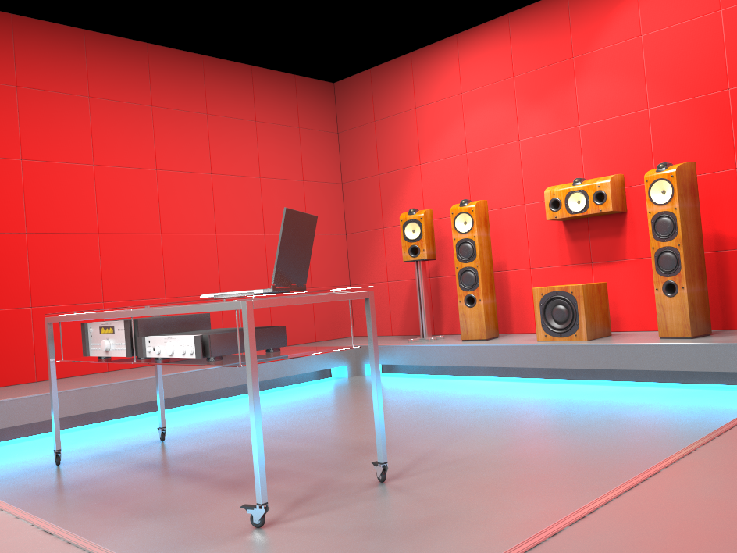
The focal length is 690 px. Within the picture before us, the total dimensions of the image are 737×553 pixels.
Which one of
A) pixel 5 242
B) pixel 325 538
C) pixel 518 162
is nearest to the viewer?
pixel 325 538

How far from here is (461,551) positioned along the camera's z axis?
5.75ft

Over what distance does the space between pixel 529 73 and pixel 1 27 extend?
377 cm

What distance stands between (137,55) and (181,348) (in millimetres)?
3698

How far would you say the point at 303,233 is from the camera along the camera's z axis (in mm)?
2505

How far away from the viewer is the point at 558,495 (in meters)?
2.15

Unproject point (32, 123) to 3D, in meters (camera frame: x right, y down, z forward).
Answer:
(-2.30, -1.05, 4.69)

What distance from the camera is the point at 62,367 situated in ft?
15.5

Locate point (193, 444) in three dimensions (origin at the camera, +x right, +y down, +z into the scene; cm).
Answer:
(-86, 82, 338)

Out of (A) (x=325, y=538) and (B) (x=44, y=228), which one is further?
(B) (x=44, y=228)

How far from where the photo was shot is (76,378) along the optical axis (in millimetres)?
4641

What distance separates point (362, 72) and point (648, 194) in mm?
3237

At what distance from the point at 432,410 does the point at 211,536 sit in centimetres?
196

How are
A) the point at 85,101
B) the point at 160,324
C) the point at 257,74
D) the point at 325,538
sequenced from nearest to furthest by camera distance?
1. the point at 325,538
2. the point at 160,324
3. the point at 85,101
4. the point at 257,74

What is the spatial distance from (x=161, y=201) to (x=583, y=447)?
3.81 meters

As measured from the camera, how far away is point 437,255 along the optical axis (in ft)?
19.7

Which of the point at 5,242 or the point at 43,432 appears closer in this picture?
the point at 43,432

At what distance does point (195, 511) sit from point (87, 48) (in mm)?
3959

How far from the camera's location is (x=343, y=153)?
22.2 ft

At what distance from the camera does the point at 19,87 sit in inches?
183

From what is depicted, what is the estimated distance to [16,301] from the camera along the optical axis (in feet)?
14.9

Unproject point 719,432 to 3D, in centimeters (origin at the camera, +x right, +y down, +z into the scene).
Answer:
(87, 39, 174)

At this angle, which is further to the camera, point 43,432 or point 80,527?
point 43,432
